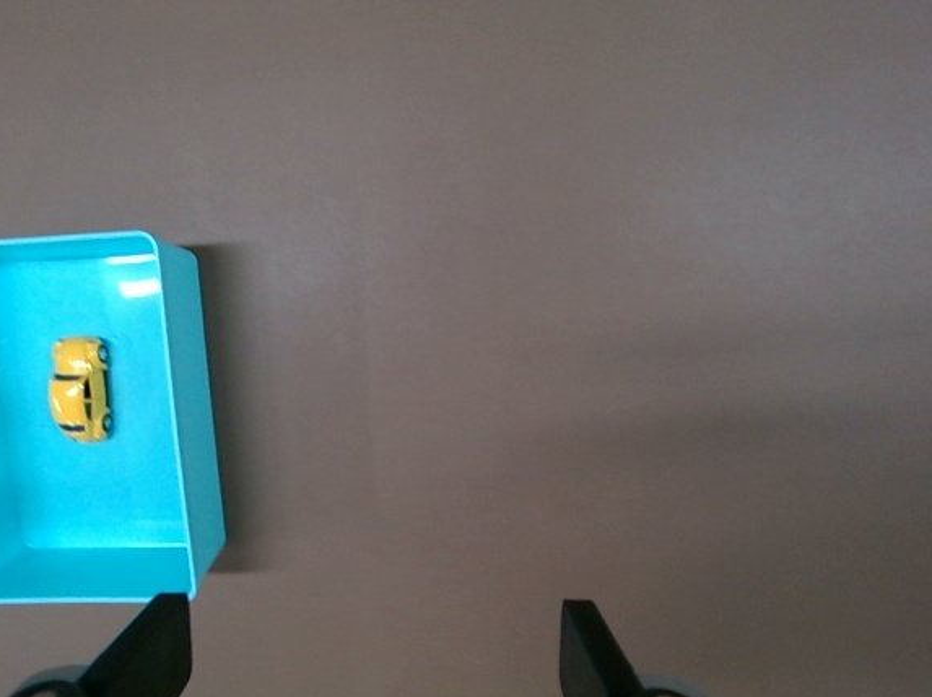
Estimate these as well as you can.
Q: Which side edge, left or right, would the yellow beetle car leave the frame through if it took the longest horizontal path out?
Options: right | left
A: right
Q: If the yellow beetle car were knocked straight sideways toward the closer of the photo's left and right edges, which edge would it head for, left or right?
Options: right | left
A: left
